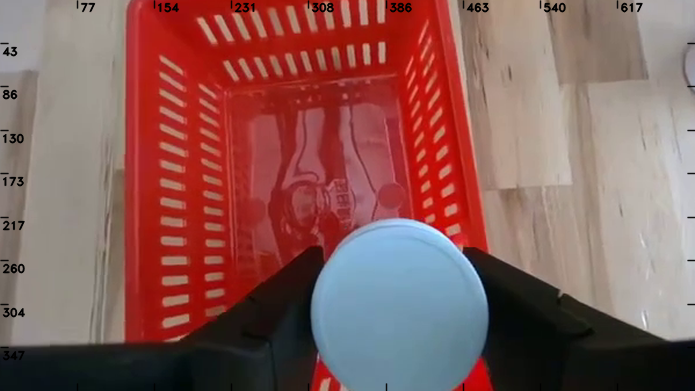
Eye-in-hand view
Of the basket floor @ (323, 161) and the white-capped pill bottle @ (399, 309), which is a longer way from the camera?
The basket floor
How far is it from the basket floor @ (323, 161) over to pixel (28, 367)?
146 mm
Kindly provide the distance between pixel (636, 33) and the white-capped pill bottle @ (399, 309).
197 mm
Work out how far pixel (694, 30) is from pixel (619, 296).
137 mm
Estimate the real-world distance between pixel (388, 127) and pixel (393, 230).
108 mm
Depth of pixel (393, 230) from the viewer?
77 mm
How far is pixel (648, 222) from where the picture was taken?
163 mm
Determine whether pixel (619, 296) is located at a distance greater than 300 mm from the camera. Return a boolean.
False
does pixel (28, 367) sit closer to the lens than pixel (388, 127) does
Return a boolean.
True
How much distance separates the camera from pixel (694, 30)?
176 mm
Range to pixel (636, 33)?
179 mm
